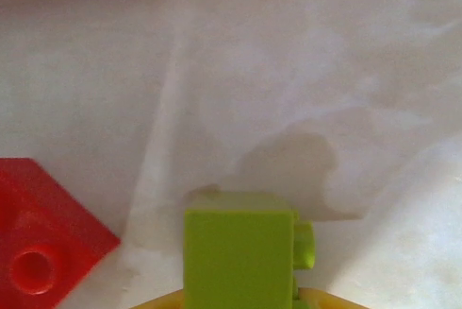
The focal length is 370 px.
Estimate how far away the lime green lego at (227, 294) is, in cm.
6.8
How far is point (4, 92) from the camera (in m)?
0.09
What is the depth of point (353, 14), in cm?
9.6
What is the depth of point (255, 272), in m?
0.07
